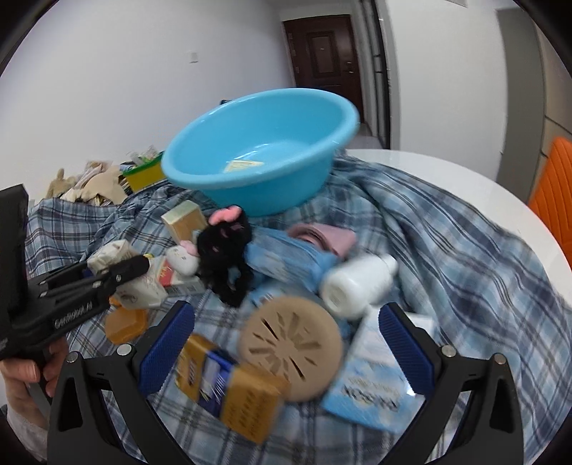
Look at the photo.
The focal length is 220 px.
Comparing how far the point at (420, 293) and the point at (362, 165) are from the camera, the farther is the point at (362, 165).
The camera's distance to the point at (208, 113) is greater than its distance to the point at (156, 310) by 5.8 inches.
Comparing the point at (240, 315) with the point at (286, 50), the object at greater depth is the point at (286, 50).
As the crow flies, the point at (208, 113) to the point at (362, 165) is 12.3 inches.
